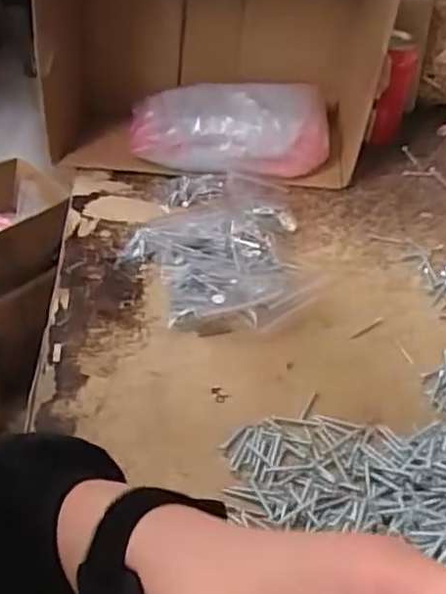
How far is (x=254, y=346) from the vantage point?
0.536 meters

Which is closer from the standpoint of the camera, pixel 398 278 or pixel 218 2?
pixel 398 278

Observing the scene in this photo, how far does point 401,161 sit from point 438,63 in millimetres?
200

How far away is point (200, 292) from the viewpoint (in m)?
0.546

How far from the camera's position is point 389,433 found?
46.6 centimetres

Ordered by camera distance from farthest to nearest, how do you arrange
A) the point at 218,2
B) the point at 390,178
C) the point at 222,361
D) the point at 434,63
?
1. the point at 434,63
2. the point at 390,178
3. the point at 218,2
4. the point at 222,361

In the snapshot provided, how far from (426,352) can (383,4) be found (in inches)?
12.93

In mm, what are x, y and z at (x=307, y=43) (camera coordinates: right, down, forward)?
(84, -254, 717)

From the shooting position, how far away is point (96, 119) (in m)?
0.819

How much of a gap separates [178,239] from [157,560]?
1.293 ft

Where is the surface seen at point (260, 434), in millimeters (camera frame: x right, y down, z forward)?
(26, 93, 461)

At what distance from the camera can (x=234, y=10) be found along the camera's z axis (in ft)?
2.310

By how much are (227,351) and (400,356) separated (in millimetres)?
133

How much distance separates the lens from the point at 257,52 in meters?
0.753

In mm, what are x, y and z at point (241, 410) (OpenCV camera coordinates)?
(13, 82, 489)

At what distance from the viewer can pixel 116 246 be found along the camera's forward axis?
2.070 ft

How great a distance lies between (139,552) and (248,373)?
278mm

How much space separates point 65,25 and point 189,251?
30.6 centimetres

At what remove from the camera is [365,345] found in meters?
0.545

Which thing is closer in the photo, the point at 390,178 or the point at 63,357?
the point at 63,357

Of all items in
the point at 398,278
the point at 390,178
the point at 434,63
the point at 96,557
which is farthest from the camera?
the point at 434,63

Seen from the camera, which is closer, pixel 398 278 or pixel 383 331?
pixel 383 331

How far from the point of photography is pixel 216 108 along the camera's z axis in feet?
2.318
